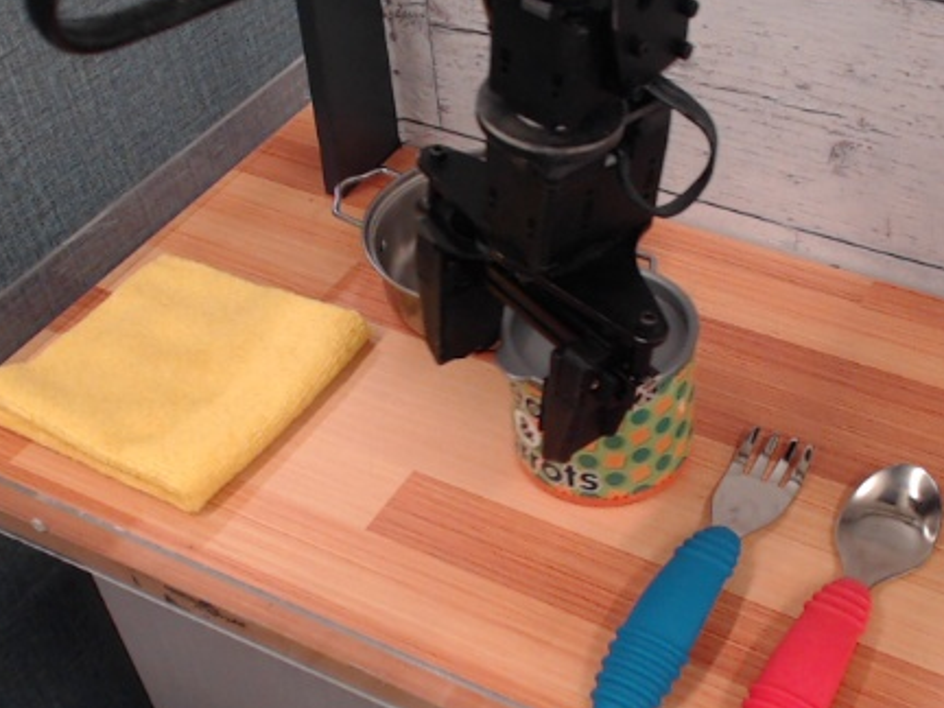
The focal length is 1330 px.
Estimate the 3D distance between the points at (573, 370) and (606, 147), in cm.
6.4
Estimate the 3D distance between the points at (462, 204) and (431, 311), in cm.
4.5
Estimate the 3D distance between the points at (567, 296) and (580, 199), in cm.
2.7
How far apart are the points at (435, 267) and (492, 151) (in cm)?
5.6
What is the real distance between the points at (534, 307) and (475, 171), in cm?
4.6
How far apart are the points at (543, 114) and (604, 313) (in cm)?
5.6
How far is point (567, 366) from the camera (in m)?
0.376
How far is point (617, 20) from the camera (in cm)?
31.3
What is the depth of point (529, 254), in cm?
37.1
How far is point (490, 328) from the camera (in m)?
0.443
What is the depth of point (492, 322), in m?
0.442
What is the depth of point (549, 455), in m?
0.410
